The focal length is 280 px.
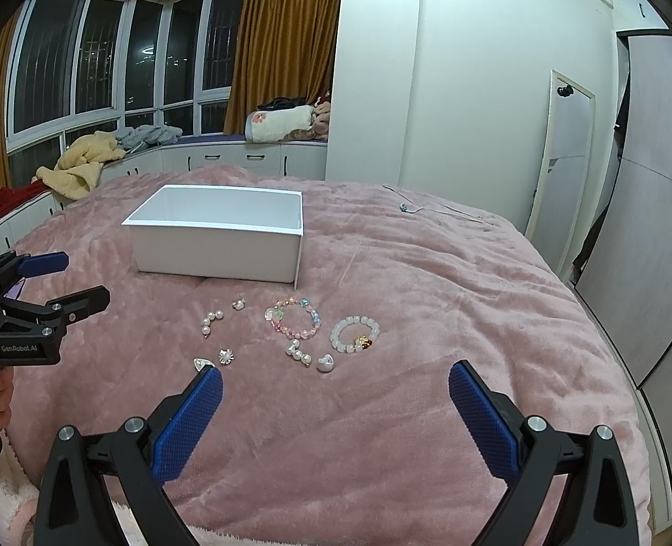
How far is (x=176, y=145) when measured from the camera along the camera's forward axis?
175.5cm

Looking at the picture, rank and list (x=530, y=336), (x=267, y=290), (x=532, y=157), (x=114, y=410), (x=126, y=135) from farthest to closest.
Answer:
(x=126, y=135)
(x=532, y=157)
(x=267, y=290)
(x=530, y=336)
(x=114, y=410)

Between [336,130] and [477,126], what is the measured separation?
736 millimetres

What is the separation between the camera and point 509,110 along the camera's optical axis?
1093 millimetres

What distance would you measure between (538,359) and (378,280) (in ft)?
0.91

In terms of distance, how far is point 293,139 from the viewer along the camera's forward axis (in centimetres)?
163.2

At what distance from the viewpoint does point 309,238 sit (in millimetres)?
571

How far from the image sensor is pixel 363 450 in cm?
22.1

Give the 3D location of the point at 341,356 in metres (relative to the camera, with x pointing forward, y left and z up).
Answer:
(0.320, -0.006, -0.098)

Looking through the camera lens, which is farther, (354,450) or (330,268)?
(330,268)

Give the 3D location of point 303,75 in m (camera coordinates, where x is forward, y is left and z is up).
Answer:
(1.824, 0.256, 1.574)

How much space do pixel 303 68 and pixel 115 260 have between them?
213.4 cm

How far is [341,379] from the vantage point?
292 millimetres

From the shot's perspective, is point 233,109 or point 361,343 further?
point 233,109

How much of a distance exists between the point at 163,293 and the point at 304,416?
28.2 cm

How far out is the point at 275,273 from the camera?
0.43 m

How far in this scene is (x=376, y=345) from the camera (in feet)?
1.10

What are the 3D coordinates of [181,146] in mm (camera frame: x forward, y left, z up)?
(1753, 1176, 974)

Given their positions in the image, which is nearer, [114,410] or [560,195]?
[114,410]

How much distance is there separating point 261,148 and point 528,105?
1.66 meters

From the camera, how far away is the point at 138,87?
5.790 feet

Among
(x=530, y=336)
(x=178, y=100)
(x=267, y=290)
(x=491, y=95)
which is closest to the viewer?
(x=530, y=336)

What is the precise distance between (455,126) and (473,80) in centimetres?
29.1
